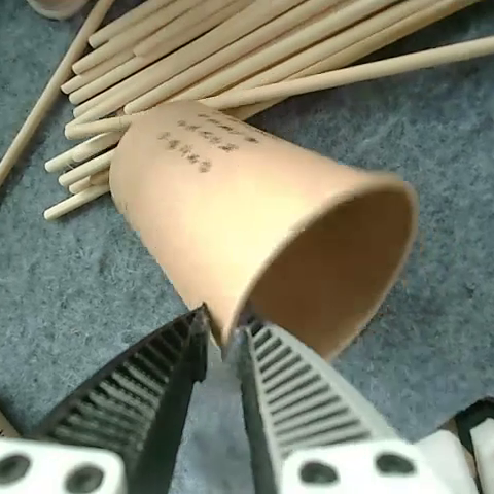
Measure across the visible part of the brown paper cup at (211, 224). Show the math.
Physical span ~ 11.0 cm
Edge pixels: (110, 188), (389, 289)
Span in the image = sqrt((389 - 110)**2 + (289 - 188)**2) = 297 px
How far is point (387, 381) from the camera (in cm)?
19.0
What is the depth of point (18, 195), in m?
0.236
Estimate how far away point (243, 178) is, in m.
0.126
